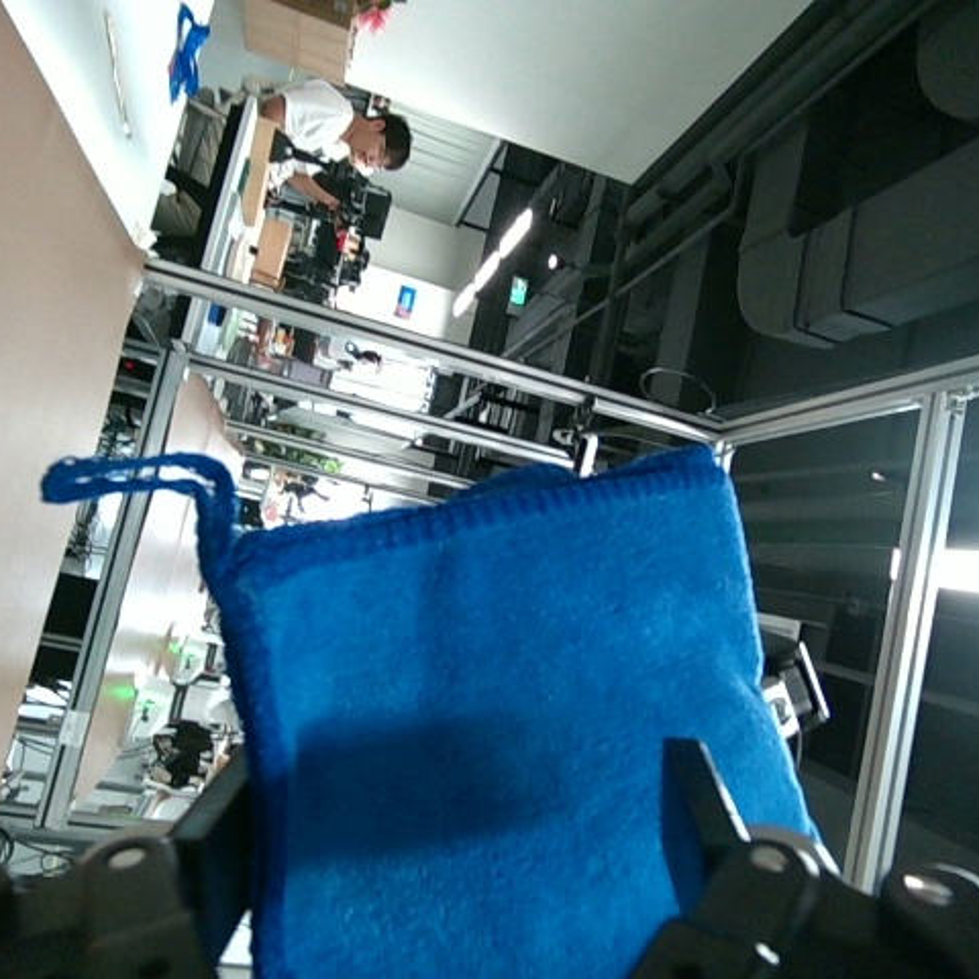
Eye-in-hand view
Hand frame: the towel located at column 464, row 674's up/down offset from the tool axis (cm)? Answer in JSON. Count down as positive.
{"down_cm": -3.2}

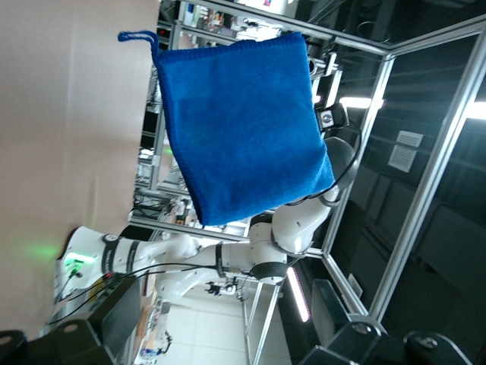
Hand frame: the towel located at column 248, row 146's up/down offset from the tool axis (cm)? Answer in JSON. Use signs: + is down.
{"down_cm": -8.6}

